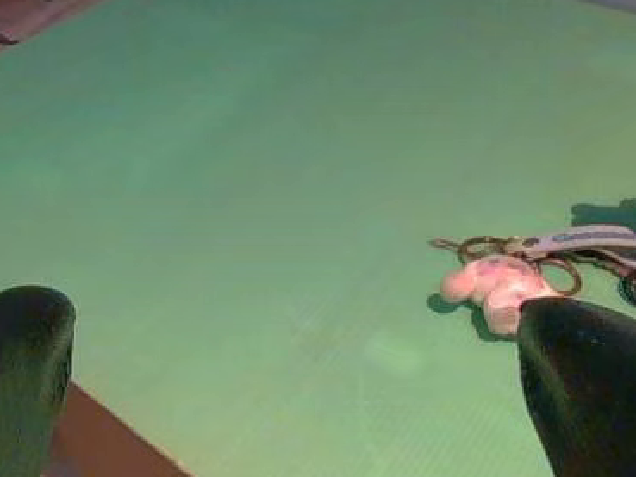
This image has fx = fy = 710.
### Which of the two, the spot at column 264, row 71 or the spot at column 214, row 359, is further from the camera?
The spot at column 264, row 71.

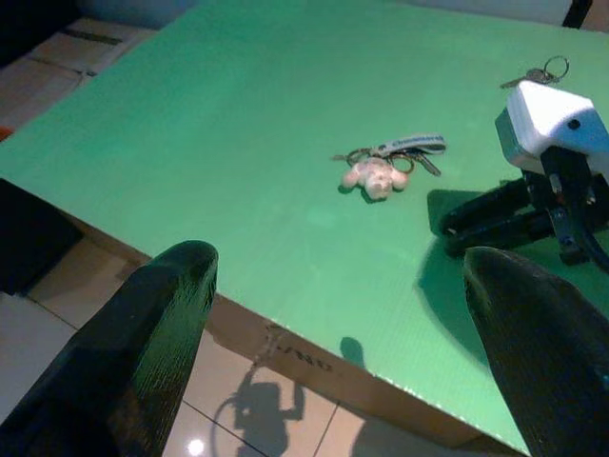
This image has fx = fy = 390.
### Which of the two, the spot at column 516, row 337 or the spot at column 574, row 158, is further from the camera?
The spot at column 574, row 158.

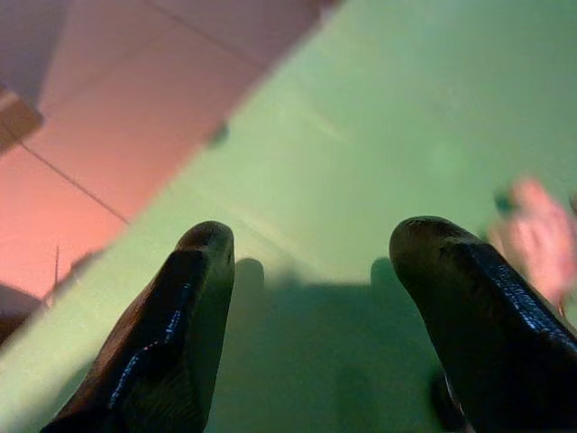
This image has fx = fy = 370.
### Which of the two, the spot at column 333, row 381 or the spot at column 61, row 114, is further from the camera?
The spot at column 61, row 114.

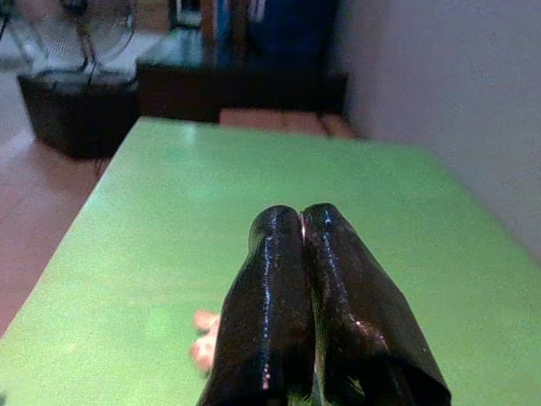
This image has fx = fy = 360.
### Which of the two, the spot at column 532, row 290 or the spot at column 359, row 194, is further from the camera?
The spot at column 359, row 194.

